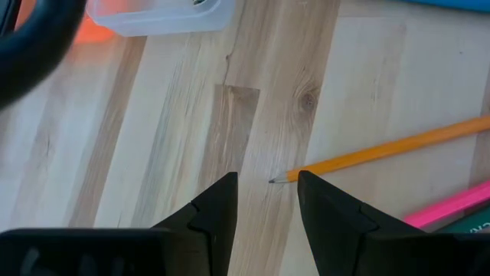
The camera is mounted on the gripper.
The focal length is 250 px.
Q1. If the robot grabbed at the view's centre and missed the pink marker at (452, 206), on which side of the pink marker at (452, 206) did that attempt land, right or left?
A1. Left.

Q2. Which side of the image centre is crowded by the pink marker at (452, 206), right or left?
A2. Right.

